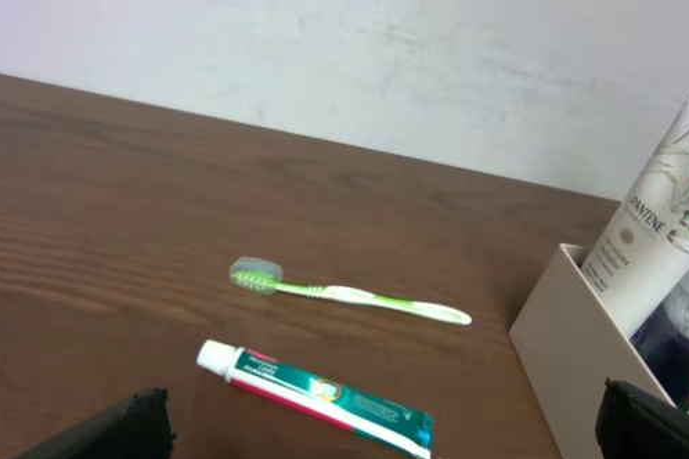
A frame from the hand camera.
(1) What is the depth value of the bottle @ (686, 339)?
A: 25.9 cm
B: 48.7 cm
C: 91.7 cm
D: 172.6 cm
Solution: A
(2) Does the bottle @ (686, 339) appear on the left or right relative to the tool tip?
A: right
B: left
Solution: A
(3) Checking alignment with the toothbrush @ (256, 274): does the arm go left or right?
A: right
B: left
Solution: B
(4) Report the distance the toothbrush @ (256, 274) lies ahead of the fingertips along the gripper's heading.
A: 14.0 cm
B: 21.9 cm
Solution: B
